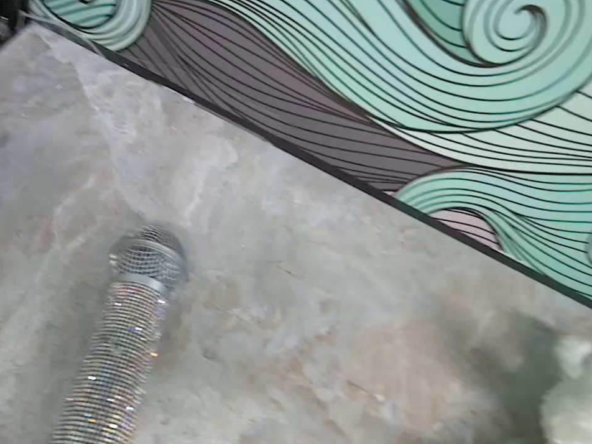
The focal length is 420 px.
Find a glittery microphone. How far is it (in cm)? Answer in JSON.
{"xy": [95, 427], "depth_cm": 20.7}
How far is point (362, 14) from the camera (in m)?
0.382
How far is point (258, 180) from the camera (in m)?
0.403
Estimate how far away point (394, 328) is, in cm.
37.3
